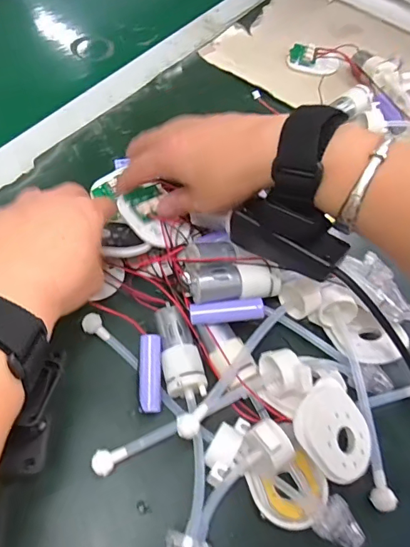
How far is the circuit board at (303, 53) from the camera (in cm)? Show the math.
Endpoints: (288, 54), (314, 54)
Actual size ≈ 3.0 cm
Size in the image = 314 − 288 = 26 px
Focal length ≈ 450 px
Depth = focal length × actual size / size in the image = 450 × 3.0 / 26 = 51.9 cm
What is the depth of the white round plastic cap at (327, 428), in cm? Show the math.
Endpoints: (306, 395), (366, 472)
Actual size ≈ 5.9 cm
Size in the image = √((366 − 306)² + (472 − 395)²) = 98 px
Depth = focal length × actual size / size in the image = 450 × 5.9 / 98 = 27.1 cm
